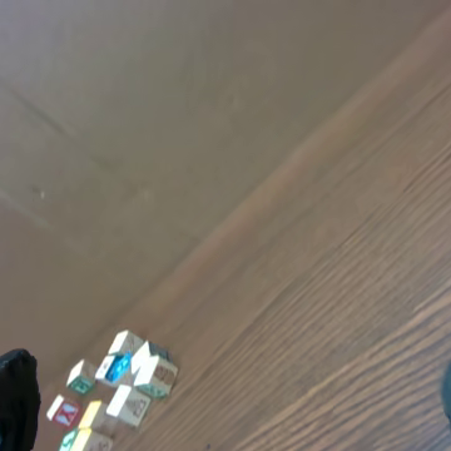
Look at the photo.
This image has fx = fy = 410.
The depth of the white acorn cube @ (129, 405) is 42.8 centimetres.
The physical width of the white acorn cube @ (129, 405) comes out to 3.9 centimetres.
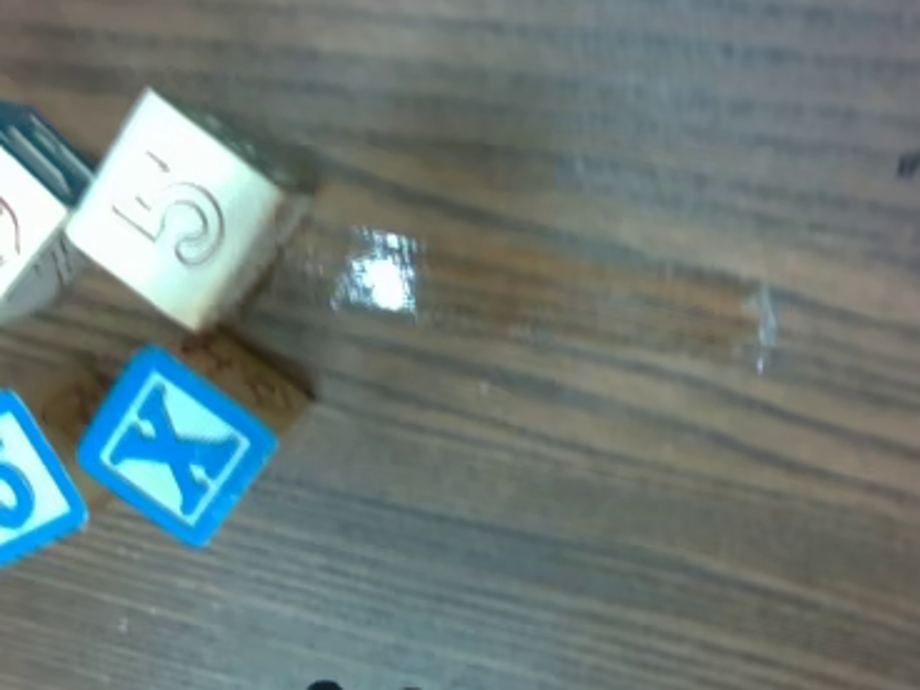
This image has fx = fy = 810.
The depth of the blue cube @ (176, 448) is 15.4 centimetres.
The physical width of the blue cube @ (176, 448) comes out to 3.1 centimetres.
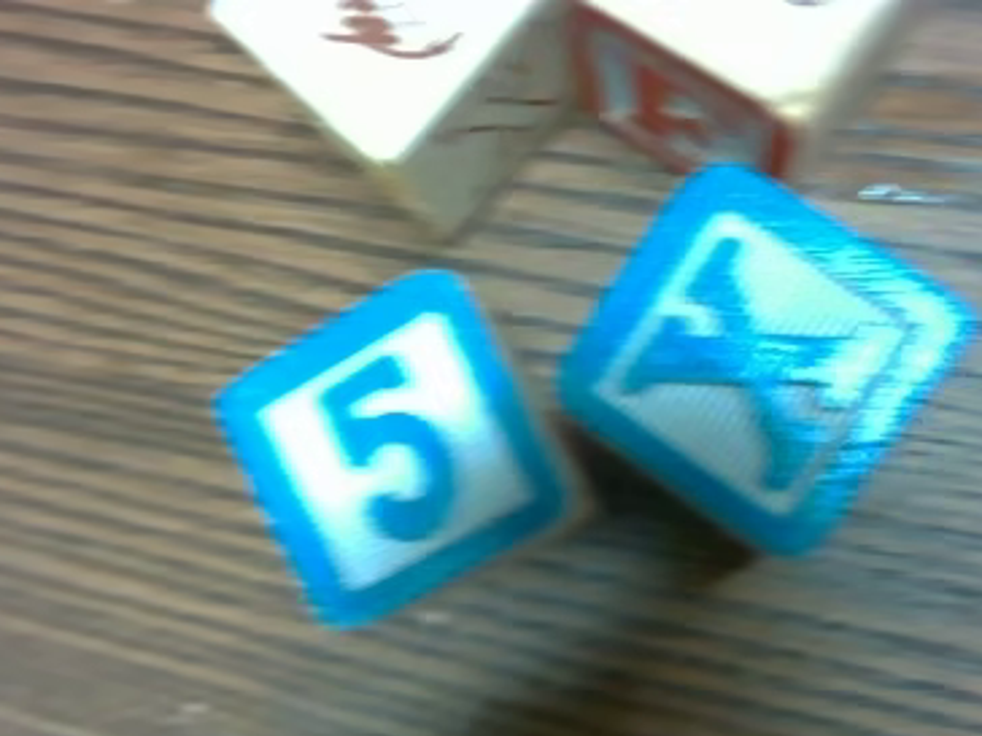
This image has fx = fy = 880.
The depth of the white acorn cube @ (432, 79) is 9.4 centimetres.
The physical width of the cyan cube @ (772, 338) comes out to 3.1 centimetres.
